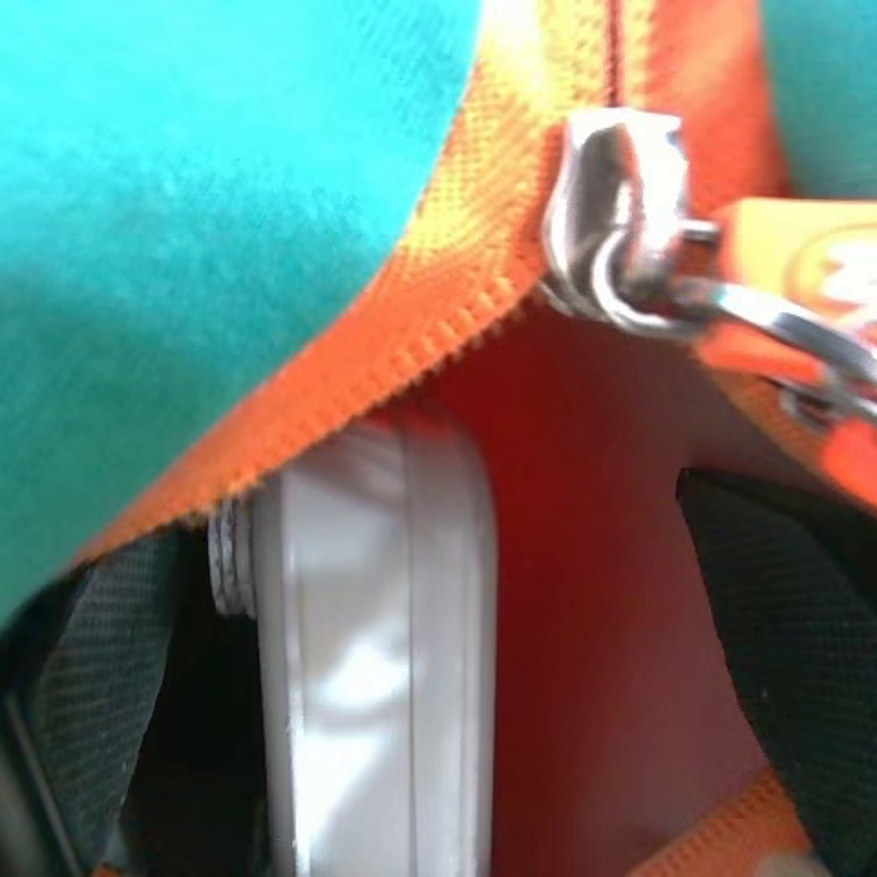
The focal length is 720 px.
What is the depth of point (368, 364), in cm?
6.1
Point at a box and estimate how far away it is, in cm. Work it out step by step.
Position in the image: (371, 658)
Opposite edges: (258, 648), (494, 648)
Span in the image = 494 - 258 = 236 px
Actual span ≈ 2.5 cm
Depth = focal length * actual span / span in the image = 720 * 2.5 / 236 = 7.6 cm
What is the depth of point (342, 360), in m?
0.061
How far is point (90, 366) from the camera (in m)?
0.053
